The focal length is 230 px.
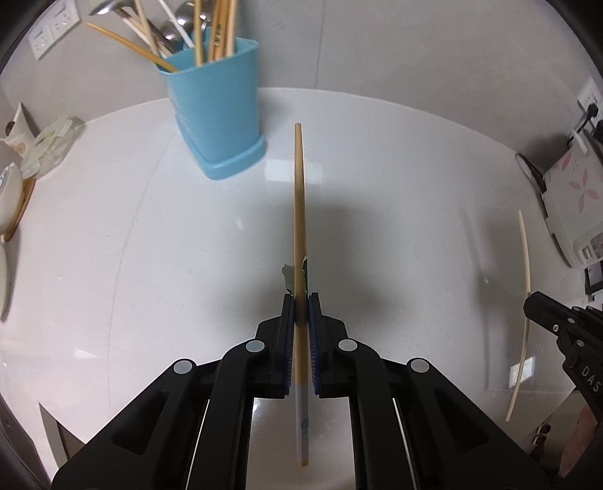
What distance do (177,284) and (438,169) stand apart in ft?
1.125

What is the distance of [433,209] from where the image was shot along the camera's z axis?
239mm

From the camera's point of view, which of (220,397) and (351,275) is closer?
(220,397)

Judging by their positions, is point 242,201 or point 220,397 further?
point 242,201

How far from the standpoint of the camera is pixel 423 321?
7.59 inches

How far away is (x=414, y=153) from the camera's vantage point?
0.271 metres

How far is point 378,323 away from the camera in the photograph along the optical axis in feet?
0.628

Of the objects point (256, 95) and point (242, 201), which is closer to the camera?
point (256, 95)

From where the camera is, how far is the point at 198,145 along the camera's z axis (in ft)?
0.667

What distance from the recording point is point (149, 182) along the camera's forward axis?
9.31 inches

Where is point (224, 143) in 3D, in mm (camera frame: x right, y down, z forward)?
(-72, -101, 201)

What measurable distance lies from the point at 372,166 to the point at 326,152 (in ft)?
0.189

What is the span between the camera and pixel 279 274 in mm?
204

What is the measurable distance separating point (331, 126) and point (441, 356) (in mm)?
302

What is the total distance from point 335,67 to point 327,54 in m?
0.027

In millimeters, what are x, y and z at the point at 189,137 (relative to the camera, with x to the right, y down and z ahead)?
(-119, -120, 211)

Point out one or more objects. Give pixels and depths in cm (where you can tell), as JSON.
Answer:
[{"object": "blue utensil holder", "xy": [216, 109], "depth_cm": 16.0}, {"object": "white round table", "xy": [150, 245], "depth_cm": 20.8}, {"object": "tan chopstick", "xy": [298, 211]}]

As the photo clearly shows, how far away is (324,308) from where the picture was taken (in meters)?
0.195
